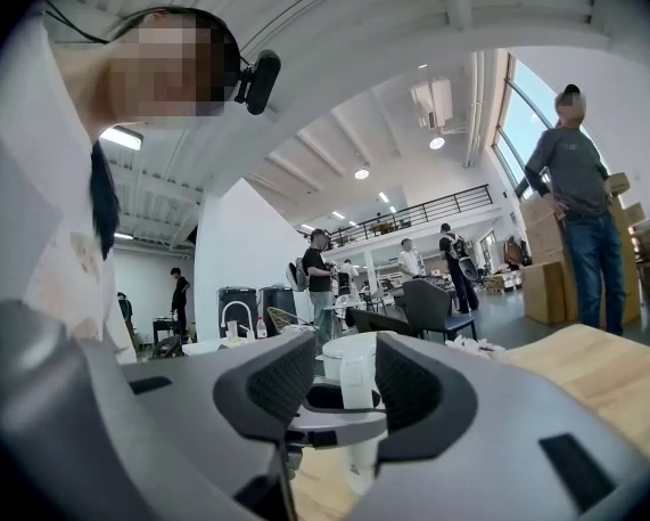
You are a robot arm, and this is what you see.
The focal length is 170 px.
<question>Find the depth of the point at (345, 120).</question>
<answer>Roughly 171.0in.</answer>
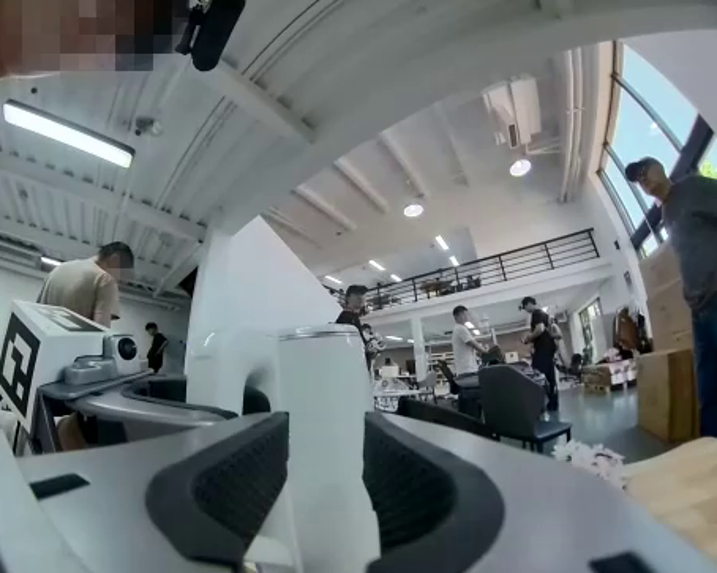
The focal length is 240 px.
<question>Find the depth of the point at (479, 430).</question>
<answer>Roughly 40.3in.</answer>
